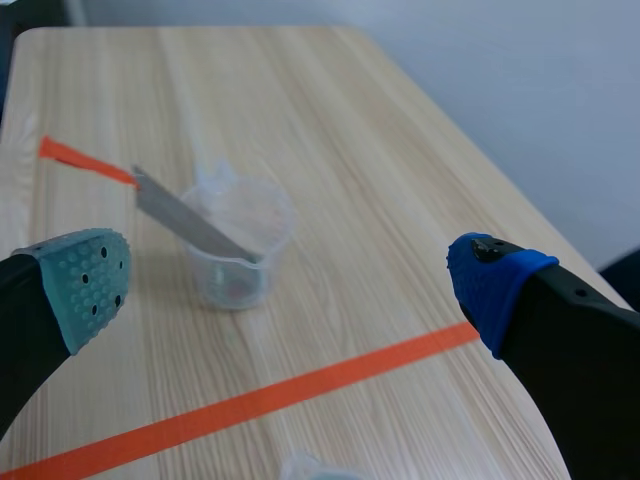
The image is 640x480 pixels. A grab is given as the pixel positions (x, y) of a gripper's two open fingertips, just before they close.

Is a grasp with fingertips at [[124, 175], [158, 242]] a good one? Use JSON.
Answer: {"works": false, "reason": "off_balance"}

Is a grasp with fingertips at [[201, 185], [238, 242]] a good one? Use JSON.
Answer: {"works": true}

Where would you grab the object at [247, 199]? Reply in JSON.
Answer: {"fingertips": [[251, 252], [282, 284]]}

